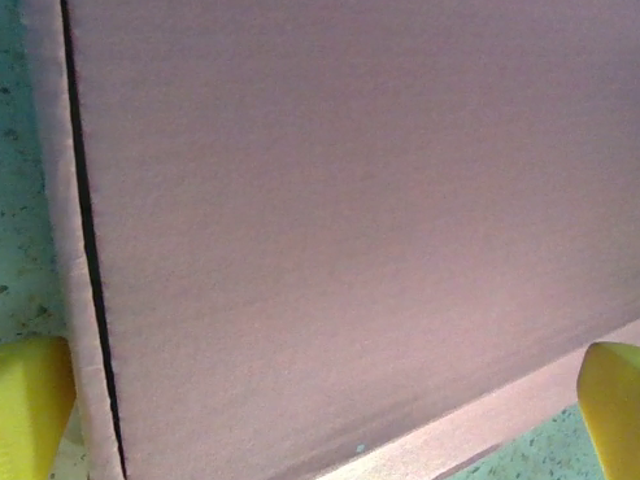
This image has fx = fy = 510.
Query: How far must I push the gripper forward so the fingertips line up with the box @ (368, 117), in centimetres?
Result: Estimated 3.1 cm.
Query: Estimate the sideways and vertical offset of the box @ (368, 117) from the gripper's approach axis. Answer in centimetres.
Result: Shift 0.8 cm to the right and 3.8 cm up.
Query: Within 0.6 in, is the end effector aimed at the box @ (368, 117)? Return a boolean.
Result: false
